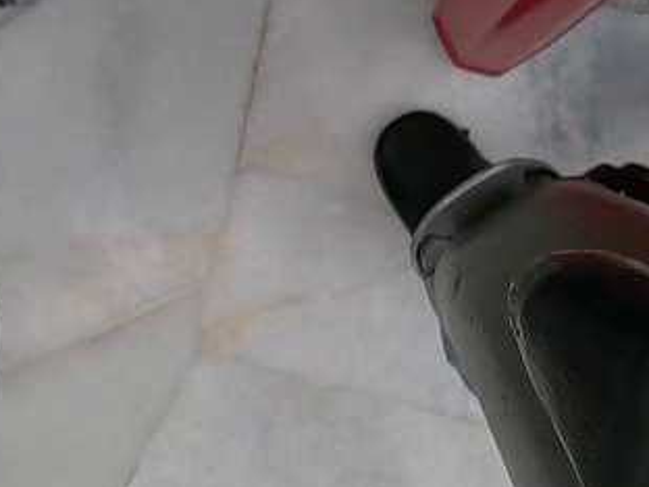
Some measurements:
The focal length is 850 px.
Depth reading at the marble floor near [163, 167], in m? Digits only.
0.636
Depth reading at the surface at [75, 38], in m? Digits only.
0.622
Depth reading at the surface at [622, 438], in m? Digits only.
0.087
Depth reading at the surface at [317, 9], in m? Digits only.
0.615
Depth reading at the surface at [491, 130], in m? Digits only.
0.627
